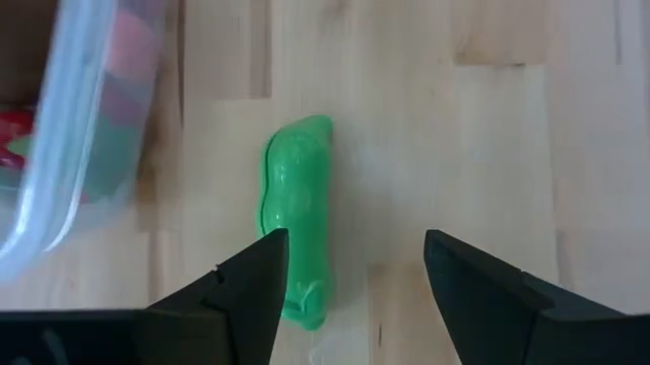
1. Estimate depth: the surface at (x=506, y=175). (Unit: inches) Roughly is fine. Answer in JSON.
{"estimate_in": 7}
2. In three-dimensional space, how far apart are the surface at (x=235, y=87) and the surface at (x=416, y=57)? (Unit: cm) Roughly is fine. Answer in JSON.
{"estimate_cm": 10}
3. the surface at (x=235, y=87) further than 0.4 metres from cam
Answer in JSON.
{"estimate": false}
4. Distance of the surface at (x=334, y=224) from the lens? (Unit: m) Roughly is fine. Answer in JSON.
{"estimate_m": 0.17}
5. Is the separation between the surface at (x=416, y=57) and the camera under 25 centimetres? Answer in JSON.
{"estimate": true}
